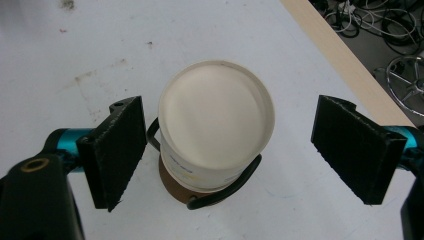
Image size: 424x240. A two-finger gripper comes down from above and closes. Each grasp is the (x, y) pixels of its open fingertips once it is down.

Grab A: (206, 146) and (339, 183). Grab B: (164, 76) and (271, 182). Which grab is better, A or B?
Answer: B

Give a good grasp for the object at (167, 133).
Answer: [[148, 112], [277, 145]]

